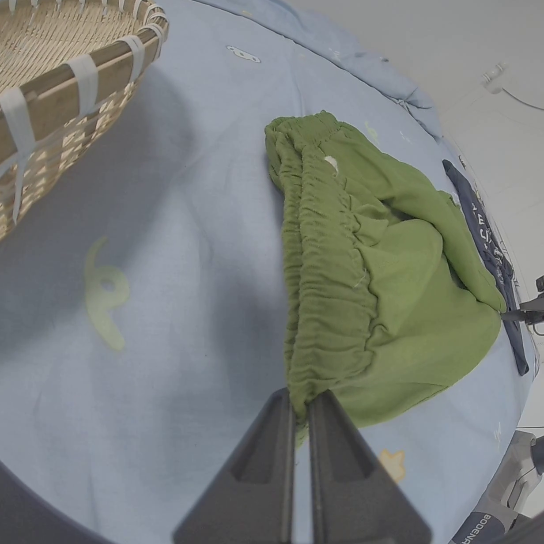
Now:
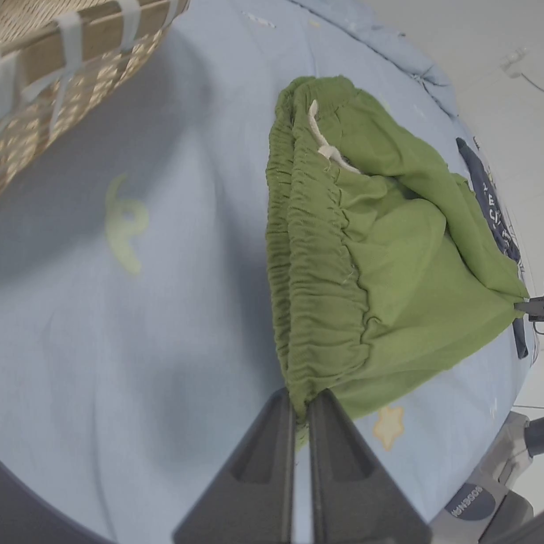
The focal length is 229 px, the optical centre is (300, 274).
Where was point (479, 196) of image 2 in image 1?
[468, 217]
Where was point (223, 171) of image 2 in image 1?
[207, 230]
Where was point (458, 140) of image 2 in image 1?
[444, 162]
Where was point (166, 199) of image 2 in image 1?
[148, 266]
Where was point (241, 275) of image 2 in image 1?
[230, 344]
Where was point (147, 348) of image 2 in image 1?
[139, 425]
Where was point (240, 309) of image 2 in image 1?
[231, 379]
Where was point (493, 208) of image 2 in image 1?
[483, 227]
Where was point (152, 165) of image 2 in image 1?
[132, 228]
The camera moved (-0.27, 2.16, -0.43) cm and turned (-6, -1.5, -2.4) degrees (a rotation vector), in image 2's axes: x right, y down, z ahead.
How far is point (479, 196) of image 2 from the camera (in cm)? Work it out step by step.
In image 1: (468, 217)
Lens distortion: too large to triangulate
Depth ≈ 49.0 cm
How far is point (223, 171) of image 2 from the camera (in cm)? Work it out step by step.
In image 1: (207, 230)
Lens distortion: too large to triangulate
Depth ≈ 12.8 cm
